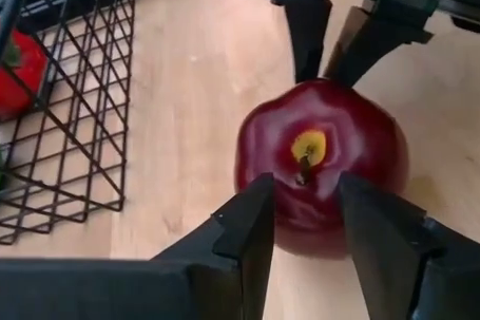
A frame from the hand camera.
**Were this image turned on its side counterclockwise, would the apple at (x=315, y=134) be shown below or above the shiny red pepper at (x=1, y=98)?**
above

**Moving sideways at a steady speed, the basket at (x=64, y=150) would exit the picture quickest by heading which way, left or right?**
left

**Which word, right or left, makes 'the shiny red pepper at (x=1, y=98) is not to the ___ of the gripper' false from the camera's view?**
left

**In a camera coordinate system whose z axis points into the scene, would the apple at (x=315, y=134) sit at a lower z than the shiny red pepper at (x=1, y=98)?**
yes

